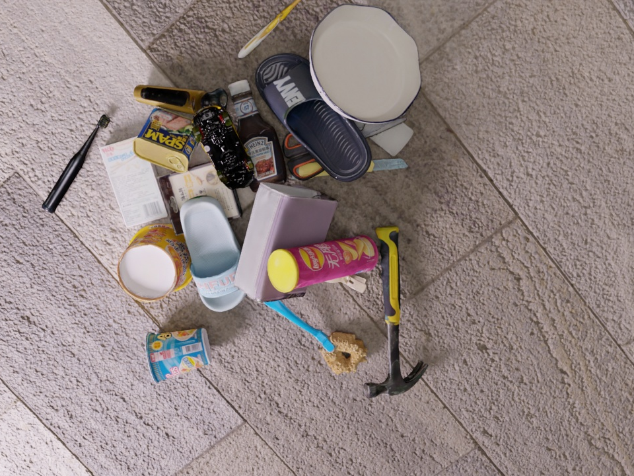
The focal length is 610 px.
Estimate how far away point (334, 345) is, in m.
1.13
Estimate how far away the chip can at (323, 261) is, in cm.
105.1
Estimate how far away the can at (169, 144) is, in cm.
107.1
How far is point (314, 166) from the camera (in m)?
1.09
